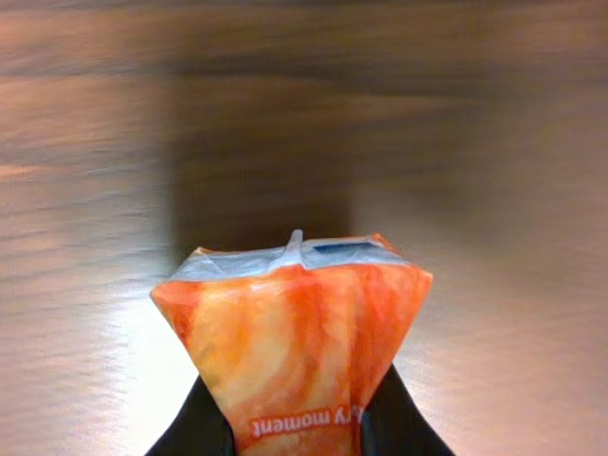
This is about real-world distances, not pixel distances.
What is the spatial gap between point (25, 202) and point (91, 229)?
0.019 meters

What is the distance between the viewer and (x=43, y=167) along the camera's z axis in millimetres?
105

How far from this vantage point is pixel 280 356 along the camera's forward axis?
6.5 centimetres

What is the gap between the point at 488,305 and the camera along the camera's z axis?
0.124 meters

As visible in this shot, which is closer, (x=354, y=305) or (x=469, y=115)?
(x=354, y=305)

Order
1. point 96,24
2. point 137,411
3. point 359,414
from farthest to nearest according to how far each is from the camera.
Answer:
point 137,411 → point 96,24 → point 359,414

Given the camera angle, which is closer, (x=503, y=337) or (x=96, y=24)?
(x=96, y=24)

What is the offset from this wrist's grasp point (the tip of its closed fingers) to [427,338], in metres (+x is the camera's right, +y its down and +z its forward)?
(0.041, -0.001, 0.030)

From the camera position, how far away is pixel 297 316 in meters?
0.065

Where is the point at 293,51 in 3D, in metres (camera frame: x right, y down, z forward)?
(-0.003, -0.044, 0.103)

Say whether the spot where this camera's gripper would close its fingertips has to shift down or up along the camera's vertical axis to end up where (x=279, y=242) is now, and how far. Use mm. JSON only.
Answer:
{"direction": "up", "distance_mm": 30}

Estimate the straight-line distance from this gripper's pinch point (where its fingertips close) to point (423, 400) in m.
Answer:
0.059

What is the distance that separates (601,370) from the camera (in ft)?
0.434

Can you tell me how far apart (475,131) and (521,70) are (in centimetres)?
1.9

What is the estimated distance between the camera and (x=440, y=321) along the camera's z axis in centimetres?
12.4

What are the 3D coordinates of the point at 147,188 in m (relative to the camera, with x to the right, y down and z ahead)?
(-0.042, -0.011, 0.108)

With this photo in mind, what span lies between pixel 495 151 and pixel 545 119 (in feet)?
0.050

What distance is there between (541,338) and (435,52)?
0.297ft

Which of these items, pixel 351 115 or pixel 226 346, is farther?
pixel 351 115

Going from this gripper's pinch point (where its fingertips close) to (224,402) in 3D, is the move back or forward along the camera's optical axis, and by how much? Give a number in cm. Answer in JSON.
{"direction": "back", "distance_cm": 3.0}

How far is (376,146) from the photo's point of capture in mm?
110

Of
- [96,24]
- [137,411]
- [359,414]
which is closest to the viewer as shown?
[359,414]

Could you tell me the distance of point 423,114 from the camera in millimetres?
109

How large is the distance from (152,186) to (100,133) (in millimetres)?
19

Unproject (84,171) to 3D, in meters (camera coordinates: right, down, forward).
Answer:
(-0.058, -0.015, 0.106)

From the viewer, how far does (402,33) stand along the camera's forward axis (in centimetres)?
10.4
